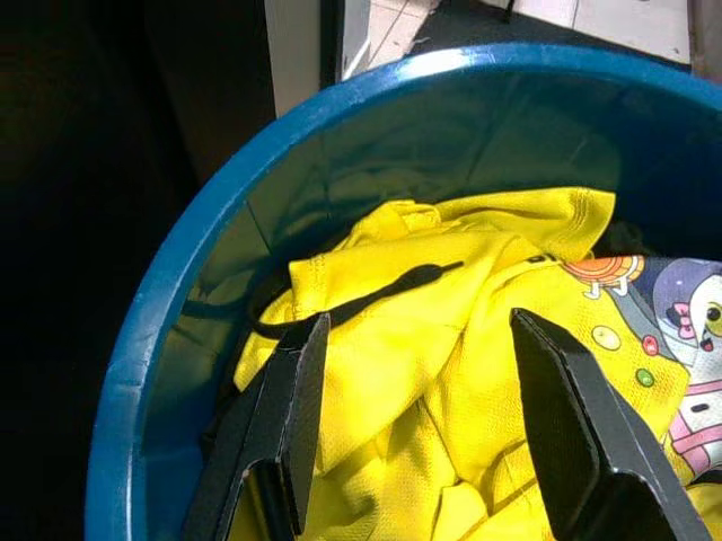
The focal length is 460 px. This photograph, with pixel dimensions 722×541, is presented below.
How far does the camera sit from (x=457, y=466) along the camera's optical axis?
0.18 m

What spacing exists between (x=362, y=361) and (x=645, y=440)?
116 millimetres

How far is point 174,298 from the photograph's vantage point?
13.7 centimetres

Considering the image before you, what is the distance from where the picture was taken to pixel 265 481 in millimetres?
72

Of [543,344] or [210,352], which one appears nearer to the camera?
[543,344]

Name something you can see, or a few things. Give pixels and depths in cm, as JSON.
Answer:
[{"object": "yellow cloth", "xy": [452, 371], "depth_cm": 19.3}]

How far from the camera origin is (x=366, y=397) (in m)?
0.17

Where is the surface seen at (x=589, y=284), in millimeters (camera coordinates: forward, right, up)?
(209, 104, -7)

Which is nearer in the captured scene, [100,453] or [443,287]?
[100,453]

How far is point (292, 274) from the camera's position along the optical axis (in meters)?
0.21

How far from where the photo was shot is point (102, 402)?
0.12m

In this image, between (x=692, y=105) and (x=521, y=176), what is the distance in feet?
0.26

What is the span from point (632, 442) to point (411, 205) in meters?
0.19

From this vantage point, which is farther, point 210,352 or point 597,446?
point 210,352

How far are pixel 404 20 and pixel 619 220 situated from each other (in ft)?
3.94

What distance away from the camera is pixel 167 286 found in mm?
137

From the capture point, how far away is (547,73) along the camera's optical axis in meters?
0.19

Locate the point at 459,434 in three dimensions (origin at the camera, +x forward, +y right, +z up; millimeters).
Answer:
(185, 39, -67)
